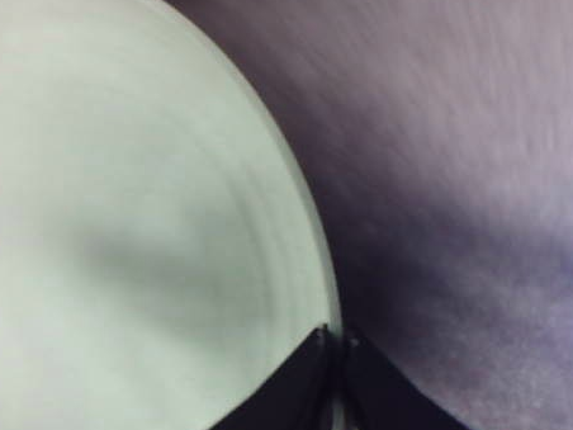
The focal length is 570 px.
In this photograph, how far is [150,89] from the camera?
0.169 meters

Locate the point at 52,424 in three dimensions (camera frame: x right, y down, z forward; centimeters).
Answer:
(-7.7, 6.9, 19.7)

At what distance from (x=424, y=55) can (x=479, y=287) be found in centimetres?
6.7

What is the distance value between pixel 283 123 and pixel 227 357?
0.233 ft

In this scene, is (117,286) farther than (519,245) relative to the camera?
Yes

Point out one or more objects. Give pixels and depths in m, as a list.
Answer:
- green plate [86,240]: 0.189 m

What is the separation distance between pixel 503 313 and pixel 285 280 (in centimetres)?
6.1

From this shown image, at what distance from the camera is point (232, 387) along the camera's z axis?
169 mm

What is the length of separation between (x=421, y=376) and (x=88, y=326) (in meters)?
0.106

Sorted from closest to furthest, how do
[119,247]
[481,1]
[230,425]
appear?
[230,425]
[481,1]
[119,247]

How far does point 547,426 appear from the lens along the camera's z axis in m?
0.153

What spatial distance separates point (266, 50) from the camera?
17.6 centimetres

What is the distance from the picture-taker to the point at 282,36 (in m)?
0.174

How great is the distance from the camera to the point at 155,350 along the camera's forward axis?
7.13 inches

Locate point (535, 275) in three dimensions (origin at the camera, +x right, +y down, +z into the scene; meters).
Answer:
(0.068, 0.017, 0.152)

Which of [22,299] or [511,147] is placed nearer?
[511,147]

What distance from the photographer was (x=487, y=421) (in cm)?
15.8

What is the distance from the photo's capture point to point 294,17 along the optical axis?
0.173 metres
